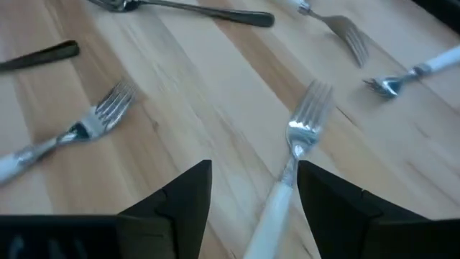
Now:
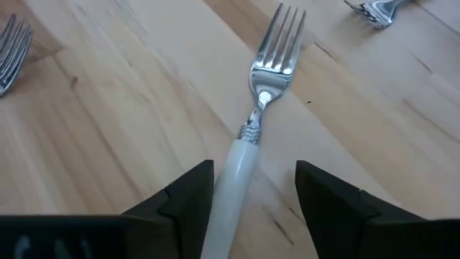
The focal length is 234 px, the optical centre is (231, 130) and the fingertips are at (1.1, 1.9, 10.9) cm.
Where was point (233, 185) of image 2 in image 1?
[274, 217]
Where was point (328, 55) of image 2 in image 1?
[347, 119]
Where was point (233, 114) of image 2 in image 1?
[274, 161]
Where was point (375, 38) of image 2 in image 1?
[384, 107]
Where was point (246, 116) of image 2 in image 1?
[284, 163]
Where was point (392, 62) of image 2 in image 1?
[398, 128]
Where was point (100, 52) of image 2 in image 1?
[175, 103]
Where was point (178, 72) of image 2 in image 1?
[233, 124]
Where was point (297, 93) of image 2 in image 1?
[323, 147]
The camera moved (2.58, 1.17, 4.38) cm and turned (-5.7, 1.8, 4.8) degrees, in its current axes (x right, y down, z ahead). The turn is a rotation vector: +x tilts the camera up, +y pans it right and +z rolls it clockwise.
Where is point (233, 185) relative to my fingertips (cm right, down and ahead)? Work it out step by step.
Match in image 1: (274, 217)
Lens distortion: small
With the camera's turn undone = (274, 217) rotated by (5.7, -1.8, -4.8) degrees = (271, 188)
Parallax in x = 271 - 233 = 38 px
Pixels from centre = 271 - 231 = 40 px
Depth = (focal length * move right - pixels from centre * move ahead) / parallax = (234 * 2.58 - 40 * 4.38) / 38 = (603.72 - 175.2) / 38 = 428.52 / 38 = 11.3 cm
Right of the camera = (x - centre x) * depth / focal length = (233 - 231) * 11.3 / 234 = 0.1 cm
Down from the camera = (y - centre y) * depth / focal length = (185 - 130) * 11.3 / 234 = 2.7 cm
From the fingertips = (right, down, depth) - fingertips = (0.1, 2.7, 11.3) - (1.1, 1.9, 10.9) = (-1.0, 0.8, 0.4) cm
Would closing now pinch that exact spot? yes
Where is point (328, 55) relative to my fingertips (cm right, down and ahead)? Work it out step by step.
Match in image 1: (347, 119)
Lens distortion: small
With the camera's turn undone = (347, 119) rotated by (5.7, -1.8, -4.8) degrees = (337, 86)
Parallax in y = 86 - 55 = 31 px
Pixels from centre = 86 - 130 = -44 px
Depth = (focal length * move down - pixels from centre * move ahead) / parallax = (234 * 1.17 - (-44) * 4.38) / 31 = (273.78 - (-192.72)) / 31 = 466.5 / 31 = 15.0 cm
Right of the camera = (x - centre x) * depth / focal length = (328 - 231) * 15.0 / 234 = 6.2 cm
Down from the camera = (y - centre y) * depth / focal length = (55 - 130) * 15.0 / 234 = -4.8 cm
From the fingertips = (right, down, depth) - fingertips = (6.2, -4.8, 15.0) - (1.1, 1.9, 10.9) = (5.1, -6.7, 4.1) cm
Would closing now pinch that exact spot? no
